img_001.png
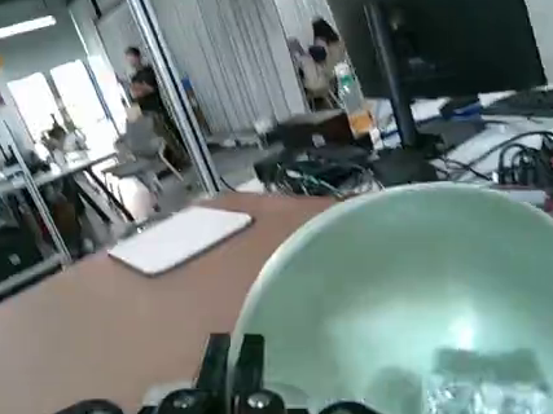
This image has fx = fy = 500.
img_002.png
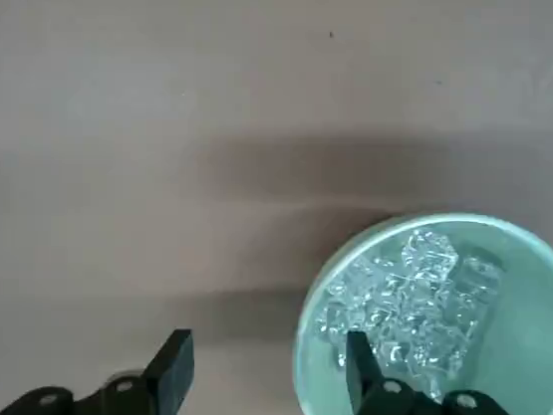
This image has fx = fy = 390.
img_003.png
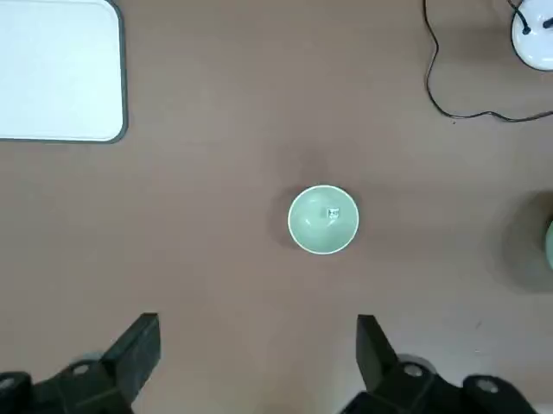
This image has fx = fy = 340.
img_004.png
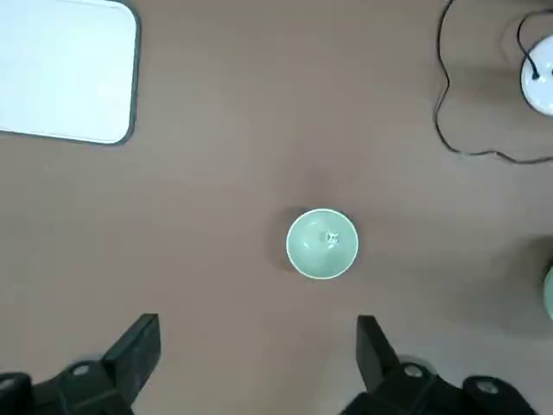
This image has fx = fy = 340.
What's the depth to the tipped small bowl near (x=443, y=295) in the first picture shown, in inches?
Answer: 7.3
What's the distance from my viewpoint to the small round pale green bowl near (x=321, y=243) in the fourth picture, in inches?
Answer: 23.8
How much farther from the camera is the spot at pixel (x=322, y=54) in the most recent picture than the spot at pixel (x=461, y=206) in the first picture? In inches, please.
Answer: 16.3
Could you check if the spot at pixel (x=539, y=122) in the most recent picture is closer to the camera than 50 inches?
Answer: Yes
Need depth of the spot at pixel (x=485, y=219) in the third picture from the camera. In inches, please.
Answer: 24.4
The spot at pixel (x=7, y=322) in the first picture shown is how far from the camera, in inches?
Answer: 36.7
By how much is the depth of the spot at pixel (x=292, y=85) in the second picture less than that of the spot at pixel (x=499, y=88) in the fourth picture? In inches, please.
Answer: 15.7
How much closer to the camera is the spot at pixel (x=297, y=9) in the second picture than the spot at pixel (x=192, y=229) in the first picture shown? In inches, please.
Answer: 35.5
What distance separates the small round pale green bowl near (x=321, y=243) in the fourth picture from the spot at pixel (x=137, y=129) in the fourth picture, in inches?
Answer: 15.3
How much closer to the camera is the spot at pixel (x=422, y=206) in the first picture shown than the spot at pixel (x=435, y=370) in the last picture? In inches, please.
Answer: 18.6
